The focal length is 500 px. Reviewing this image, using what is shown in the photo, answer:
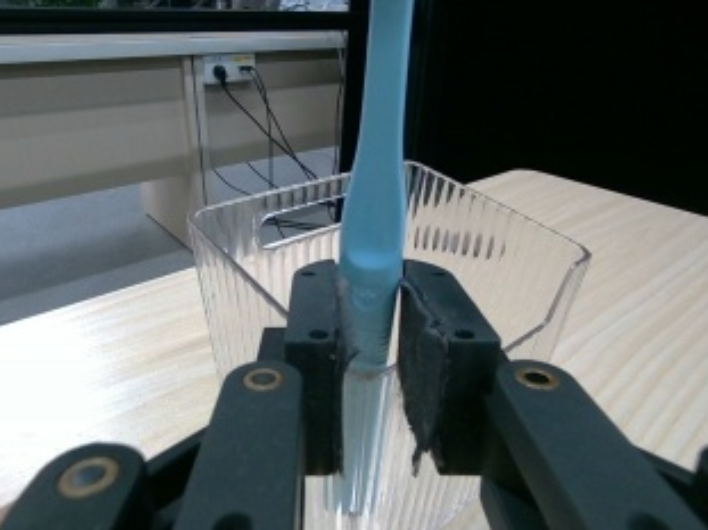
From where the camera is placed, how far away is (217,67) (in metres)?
1.367

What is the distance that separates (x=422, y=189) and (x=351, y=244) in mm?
130

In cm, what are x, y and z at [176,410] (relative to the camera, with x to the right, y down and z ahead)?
(-8.7, 7.1, 23.6)

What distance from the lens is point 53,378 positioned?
0.821 ft

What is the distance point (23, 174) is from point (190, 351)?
3.999 ft

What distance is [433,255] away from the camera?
223mm

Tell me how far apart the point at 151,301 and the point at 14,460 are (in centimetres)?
13.1

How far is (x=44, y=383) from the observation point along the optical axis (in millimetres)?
248

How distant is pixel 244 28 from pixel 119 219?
1.277 metres

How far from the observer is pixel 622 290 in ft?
1.196

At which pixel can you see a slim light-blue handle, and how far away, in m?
(376, 164), 0.090 m

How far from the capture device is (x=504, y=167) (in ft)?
4.132

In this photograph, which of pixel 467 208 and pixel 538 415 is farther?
pixel 467 208

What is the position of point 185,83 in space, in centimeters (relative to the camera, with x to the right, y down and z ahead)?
(-46.6, -50.3, 134.0)

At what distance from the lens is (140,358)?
0.268 meters

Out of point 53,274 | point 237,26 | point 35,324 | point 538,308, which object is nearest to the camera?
point 538,308

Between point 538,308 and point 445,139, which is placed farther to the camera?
point 445,139

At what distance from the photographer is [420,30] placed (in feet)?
3.922
